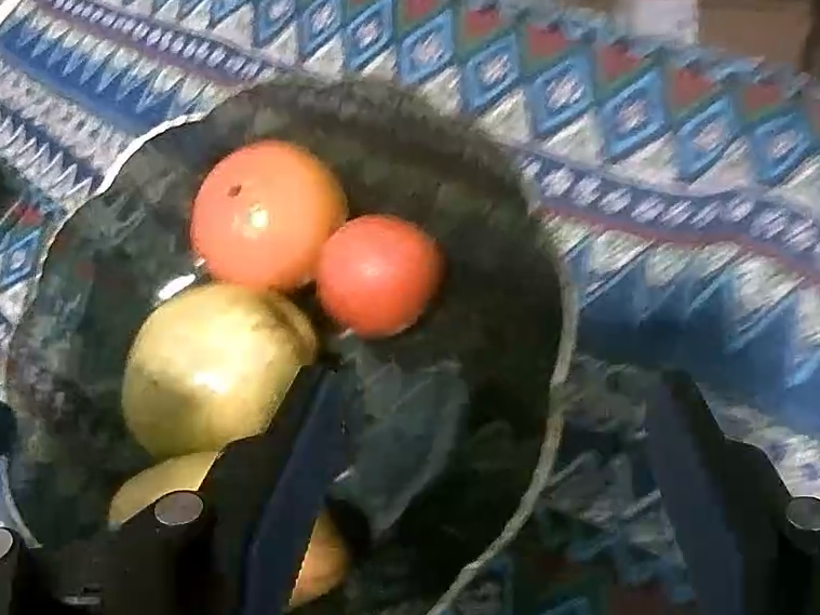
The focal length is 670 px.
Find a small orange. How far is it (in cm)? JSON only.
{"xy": [377, 276], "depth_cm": 24.0}
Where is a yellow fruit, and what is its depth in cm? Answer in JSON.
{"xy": [215, 359], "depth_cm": 21.0}
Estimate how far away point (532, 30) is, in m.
0.316
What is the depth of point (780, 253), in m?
0.225
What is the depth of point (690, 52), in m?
0.294
